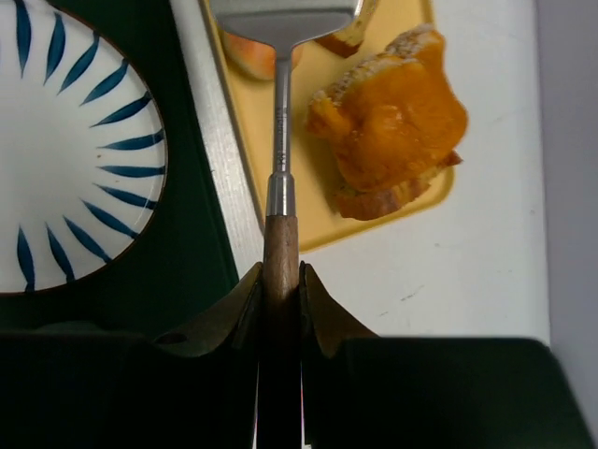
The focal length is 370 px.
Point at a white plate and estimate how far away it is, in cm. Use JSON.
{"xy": [84, 145], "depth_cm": 27.0}
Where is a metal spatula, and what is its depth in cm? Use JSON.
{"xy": [281, 23], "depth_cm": 13.2}
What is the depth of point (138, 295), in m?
0.296
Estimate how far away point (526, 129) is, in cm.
44.5
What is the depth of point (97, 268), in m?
0.278
